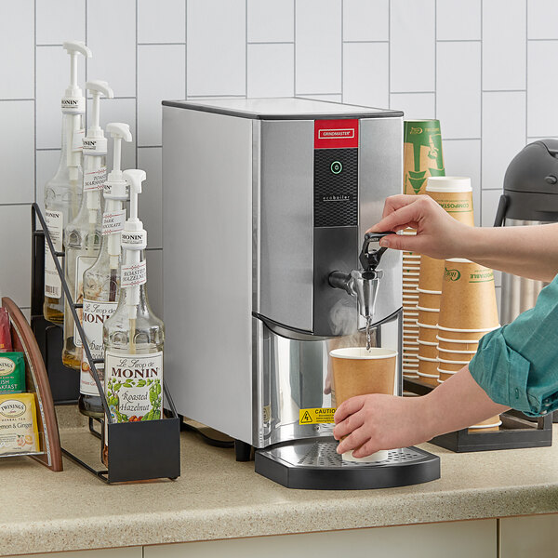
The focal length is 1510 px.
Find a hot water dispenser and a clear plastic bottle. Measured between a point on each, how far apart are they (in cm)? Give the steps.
Hot water dispenser: at (277, 273), depth ≈ 201.8 cm
Clear plastic bottle: at (134, 331), depth ≈ 200.8 cm
Offset across the image ≈ 20.5 cm
Depth offset = 201.8 - 200.8 = 1.0 cm
Total distance = √(offset across the image² + depth offset²) = √(20.5² + 1.0²) = 20.5 cm
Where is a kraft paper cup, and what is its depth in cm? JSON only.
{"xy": [363, 378], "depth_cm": 190.3}
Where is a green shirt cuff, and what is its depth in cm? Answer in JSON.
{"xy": [503, 373], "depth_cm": 173.4}
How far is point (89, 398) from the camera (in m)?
2.147
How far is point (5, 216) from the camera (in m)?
2.350
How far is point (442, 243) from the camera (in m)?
2.046
